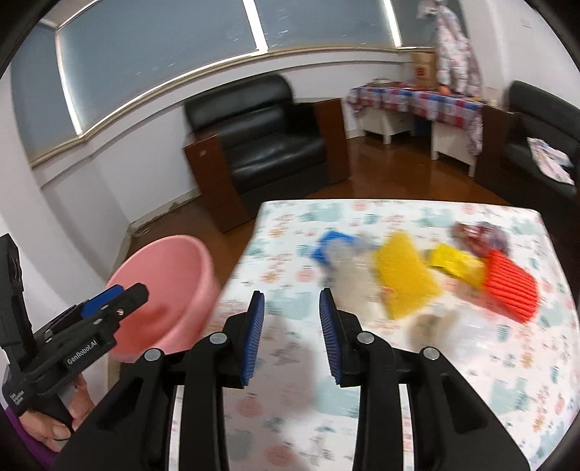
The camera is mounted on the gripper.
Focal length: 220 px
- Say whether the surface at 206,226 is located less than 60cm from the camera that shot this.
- no
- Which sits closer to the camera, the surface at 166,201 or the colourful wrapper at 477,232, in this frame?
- It's the colourful wrapper at 477,232.
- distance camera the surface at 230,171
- 106.3cm or so.
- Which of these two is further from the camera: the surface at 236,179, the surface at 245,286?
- The more distant is the surface at 236,179.
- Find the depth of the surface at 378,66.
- I'd say 166.3cm.
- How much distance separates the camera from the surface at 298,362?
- The camera is 19.1cm from the surface at 298,362.
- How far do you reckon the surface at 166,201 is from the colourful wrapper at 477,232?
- They're about 200.5cm apart.
